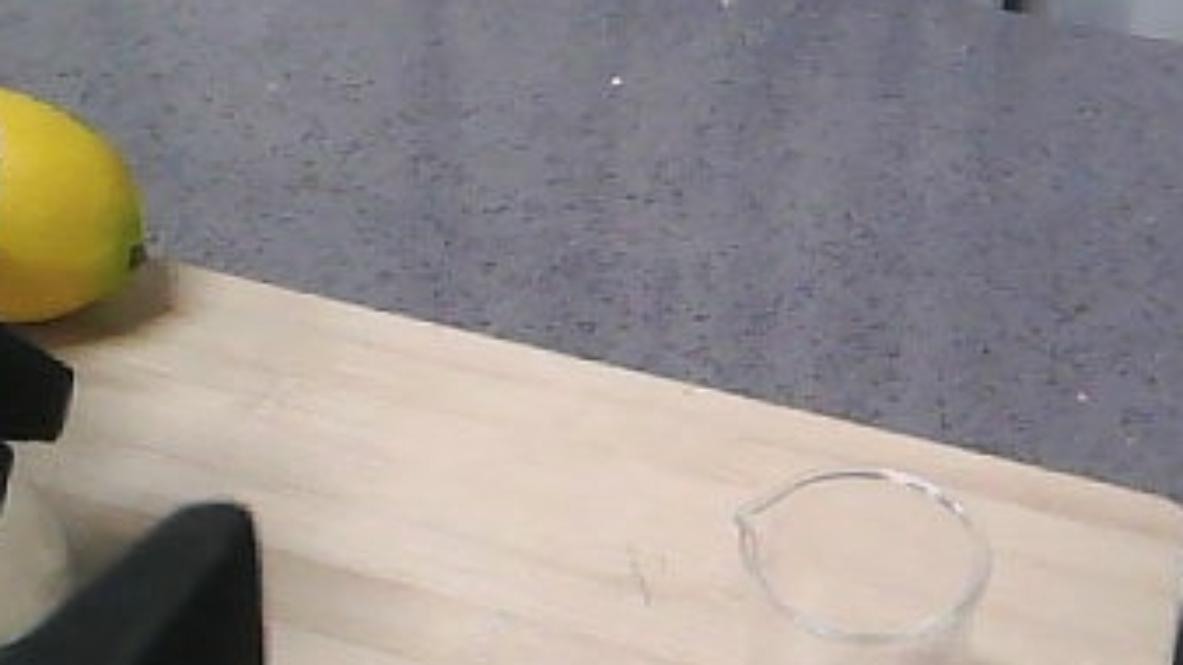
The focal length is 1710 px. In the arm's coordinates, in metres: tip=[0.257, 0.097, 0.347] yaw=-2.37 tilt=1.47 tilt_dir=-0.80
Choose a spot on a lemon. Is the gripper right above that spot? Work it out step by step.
Lemon: pixel (64, 236)
Spot straight below the gripper: below the image
Gap right in the image ≈ -0.180 m
Gap up in the image ≈ 0.312 m
Image right, in the arm's axes = (cos(yaw), sin(yaw)) = (cos(-2.37), sin(-2.37)) = (-0.717, -0.697)
Image up, in the arm's axes = (-sin(yaw), cos(yaw)) = (0.697, -0.717)
Move = gap right * image right + gap up * image up = -0.180 * (-0.717, -0.697) + 0.312 * (0.697, -0.717) = (0.347, -0.098) m
Target = tip + move = (0.257, 0.097) + (0.347, -0.098) = (0.604, -0.001) m
Distance to move = sqrt(0.347^2 + (-0.098)^2) = 0.361 m
Lined up (within 0.02 m)? 0.361 >= 0.02, so no
